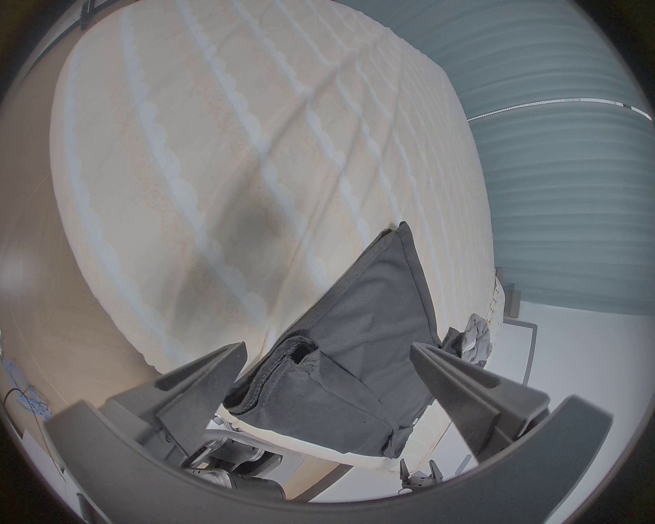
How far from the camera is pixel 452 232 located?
0.39 meters

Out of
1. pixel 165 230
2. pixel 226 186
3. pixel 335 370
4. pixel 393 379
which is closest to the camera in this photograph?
pixel 165 230

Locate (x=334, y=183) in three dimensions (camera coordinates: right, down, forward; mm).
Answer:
(8, -84, 181)

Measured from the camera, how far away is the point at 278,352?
0.496 feet

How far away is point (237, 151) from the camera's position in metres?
0.12

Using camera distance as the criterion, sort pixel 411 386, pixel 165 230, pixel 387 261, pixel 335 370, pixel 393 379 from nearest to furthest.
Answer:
pixel 165 230 < pixel 335 370 < pixel 387 261 < pixel 393 379 < pixel 411 386

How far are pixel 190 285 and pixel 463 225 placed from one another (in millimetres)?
634

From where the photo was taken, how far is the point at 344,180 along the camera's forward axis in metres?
0.19

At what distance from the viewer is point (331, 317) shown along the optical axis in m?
0.19

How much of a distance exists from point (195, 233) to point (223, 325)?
0.08 m

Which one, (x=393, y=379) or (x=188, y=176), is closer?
(x=188, y=176)

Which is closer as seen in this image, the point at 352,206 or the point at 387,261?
the point at 352,206

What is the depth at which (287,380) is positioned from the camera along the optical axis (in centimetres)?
14.9

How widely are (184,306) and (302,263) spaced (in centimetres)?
10.8

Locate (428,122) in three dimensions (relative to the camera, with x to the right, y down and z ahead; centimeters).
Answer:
(25.2, -34.3, 32.5)

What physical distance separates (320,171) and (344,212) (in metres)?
0.05

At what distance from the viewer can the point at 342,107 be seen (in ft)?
0.59

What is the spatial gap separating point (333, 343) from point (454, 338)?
0.46m

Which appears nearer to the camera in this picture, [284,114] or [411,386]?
[284,114]

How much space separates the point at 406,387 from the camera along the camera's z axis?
30.7cm

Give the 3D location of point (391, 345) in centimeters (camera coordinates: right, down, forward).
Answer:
(10.0, 12.8, 24.8)

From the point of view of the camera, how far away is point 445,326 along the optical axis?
0.41 metres

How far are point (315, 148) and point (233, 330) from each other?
193 mm
